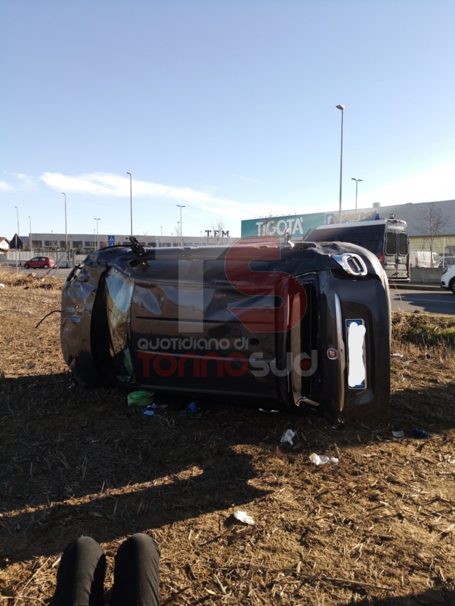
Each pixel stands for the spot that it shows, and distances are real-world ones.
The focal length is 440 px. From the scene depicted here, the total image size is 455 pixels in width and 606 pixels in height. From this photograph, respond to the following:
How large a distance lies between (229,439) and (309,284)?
1447mm

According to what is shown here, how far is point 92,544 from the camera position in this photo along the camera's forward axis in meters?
2.14

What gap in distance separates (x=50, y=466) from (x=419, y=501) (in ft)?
8.45

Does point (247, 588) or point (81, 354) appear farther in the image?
point (81, 354)

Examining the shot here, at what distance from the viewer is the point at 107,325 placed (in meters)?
4.31

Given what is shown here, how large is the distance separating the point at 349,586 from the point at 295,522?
0.54 m

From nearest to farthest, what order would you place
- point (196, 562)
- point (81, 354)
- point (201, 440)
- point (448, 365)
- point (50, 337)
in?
point (196, 562) < point (201, 440) < point (81, 354) < point (448, 365) < point (50, 337)

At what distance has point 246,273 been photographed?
11.9 feet

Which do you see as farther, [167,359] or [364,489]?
[167,359]

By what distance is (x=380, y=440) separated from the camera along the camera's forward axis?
12.2 ft

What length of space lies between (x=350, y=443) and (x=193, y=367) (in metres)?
1.45

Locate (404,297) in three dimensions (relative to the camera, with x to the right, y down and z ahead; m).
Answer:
(6.06, -0.18, 15.06)

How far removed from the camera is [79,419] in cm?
403

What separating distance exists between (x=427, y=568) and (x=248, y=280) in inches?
87.4

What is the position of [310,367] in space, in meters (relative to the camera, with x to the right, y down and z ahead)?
(0.66, 0.51, 3.48)

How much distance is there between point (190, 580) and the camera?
217 centimetres

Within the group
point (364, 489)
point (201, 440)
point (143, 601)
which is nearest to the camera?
point (143, 601)

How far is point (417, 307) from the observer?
12.2m

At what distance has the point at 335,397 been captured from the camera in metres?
3.24

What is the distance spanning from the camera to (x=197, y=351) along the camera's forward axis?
3.72 meters

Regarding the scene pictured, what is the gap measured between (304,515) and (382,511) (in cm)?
49

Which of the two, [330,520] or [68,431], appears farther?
[68,431]

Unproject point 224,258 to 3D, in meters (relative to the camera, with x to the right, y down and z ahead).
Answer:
(-0.03, -0.39, 3.83)
